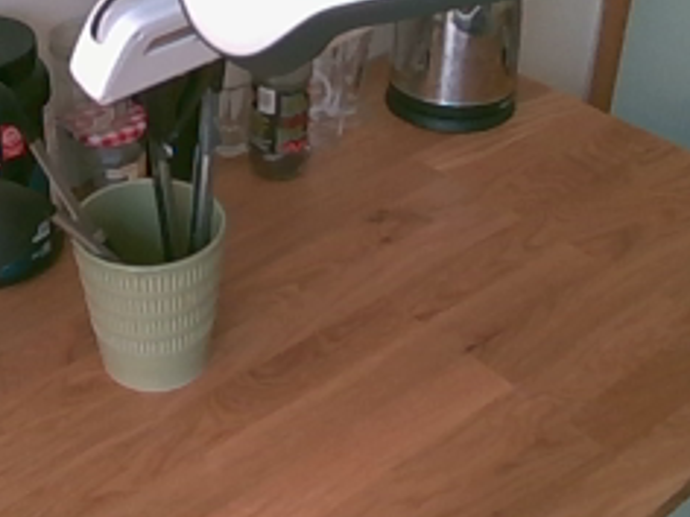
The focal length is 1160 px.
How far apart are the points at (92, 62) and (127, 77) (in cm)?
2.6
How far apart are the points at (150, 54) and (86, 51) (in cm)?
4.2
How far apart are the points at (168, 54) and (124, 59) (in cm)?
4.2
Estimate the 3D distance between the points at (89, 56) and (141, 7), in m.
0.05
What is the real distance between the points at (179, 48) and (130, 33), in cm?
6.0
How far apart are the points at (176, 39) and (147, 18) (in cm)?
4.9
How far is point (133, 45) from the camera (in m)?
0.73
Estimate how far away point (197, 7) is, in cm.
60.3
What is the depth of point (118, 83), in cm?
75.5
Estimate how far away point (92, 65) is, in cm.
74.9
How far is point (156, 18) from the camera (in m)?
0.73
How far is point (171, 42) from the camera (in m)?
0.76
